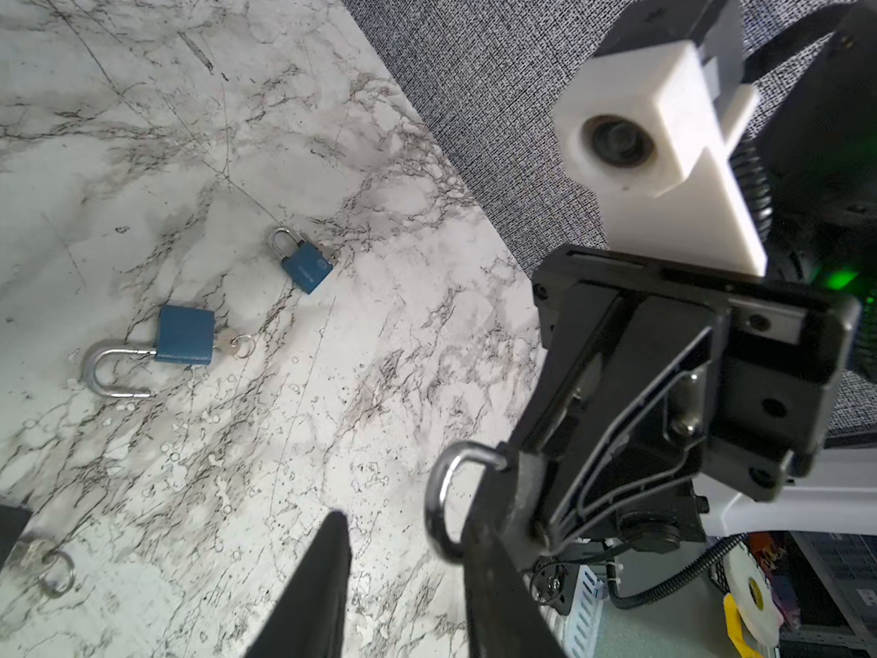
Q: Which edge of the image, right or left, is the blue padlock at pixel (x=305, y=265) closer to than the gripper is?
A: Left
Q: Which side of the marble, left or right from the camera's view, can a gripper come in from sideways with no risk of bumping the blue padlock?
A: Left
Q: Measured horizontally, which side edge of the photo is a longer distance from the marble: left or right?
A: Right
